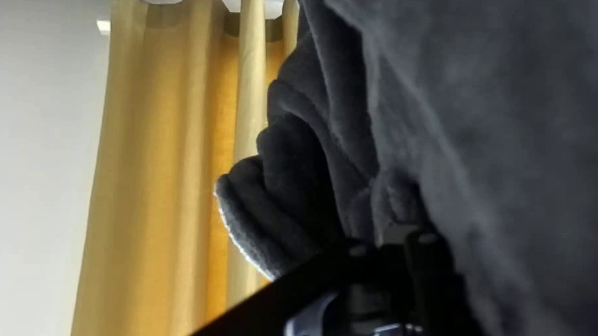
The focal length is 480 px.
Input: Quick check: how far is the surface at (386, 315) from the surface at (133, 139)? Tell me briefly.
Output: Roughly 107.6cm.
Input: From where this photo was taken, how far away is the surface at (263, 29)? Tell me briefly.
Output: The depth is 112.0cm.
Input: Estimate the distance from the camera to the surface at (190, 188). Tell me briefly.
Output: 103.2cm.
Input: The surface at (41, 306) and the surface at (386, 315): which one is nearer to the camera? Tell me briefly.
Output: The surface at (386, 315) is closer to the camera.
Input: Of the surface at (142, 128) and the surface at (429, 218), which one is farther from the camera? Tell me briefly.
Output: Looks like the surface at (142, 128).
Input: Find the distance between the surface at (133, 139) and the camera. Tell me briefly.
Output: 112.1cm.
Input: How far is the surface at (429, 218) located from the surface at (142, 128)? Tell me briefly.
Output: They're about 109.1cm apart.
